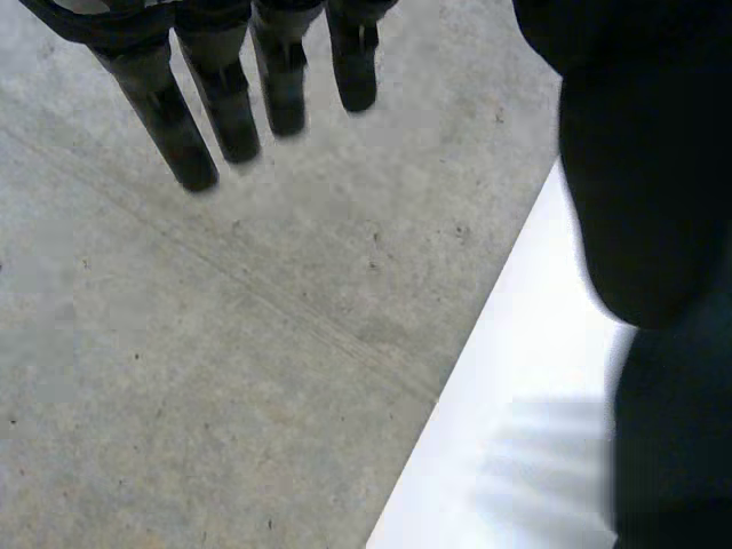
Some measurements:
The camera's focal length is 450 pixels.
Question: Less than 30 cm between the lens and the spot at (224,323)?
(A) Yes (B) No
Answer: (B) No

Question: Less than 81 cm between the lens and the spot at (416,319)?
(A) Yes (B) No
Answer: (A) Yes

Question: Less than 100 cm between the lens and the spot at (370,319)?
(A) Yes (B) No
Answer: (A) Yes

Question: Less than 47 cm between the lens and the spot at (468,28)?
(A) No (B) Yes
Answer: (A) No

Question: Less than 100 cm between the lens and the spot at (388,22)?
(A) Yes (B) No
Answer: (A) Yes

